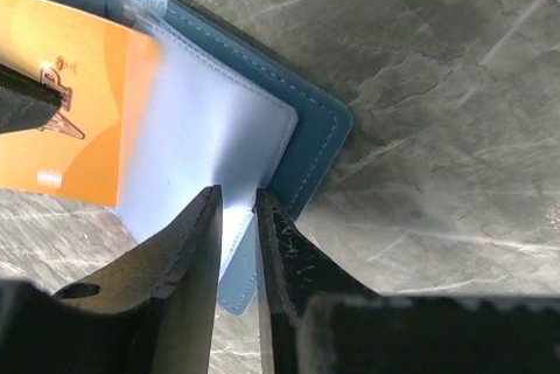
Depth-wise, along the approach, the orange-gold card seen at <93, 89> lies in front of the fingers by 3 centimeters.
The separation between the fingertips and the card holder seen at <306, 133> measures 3 centimeters.
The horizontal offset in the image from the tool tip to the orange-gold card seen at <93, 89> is 5 centimeters left.
